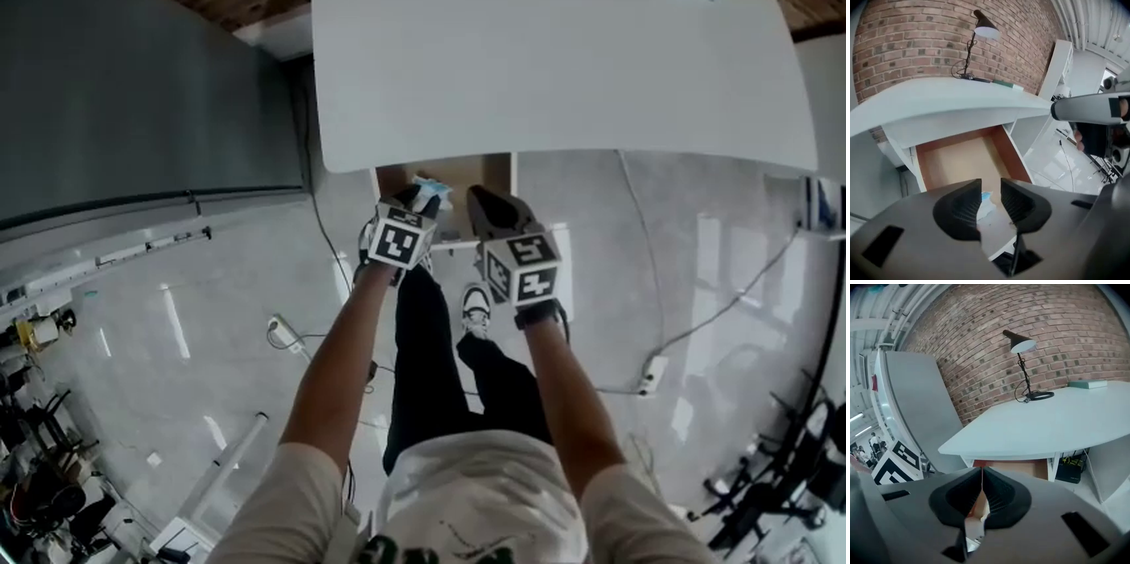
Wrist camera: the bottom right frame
Prompt: For my depth test, please say which of the spot at (1016, 392) and the spot at (980, 406) is the farther object.
Response: the spot at (980, 406)

Prompt: Quick one: depth of the spot at (1008, 357)?
Response: 20.0 inches

Prompt: What's nearer the camera in this picture, the spot at (1055, 475) or the spot at (1040, 443)?
Response: the spot at (1040, 443)

Prompt: What is the distance between the camera and the spot at (1041, 462)?
Response: 11.0 inches

Prompt: Find the distance between the spot at (1040, 430) and the camera.
Response: 6.7 inches

Prompt: In the actual world, the spot at (1055, 475) is how far from the spot at (1040, 443)?
Response: 5.9 inches

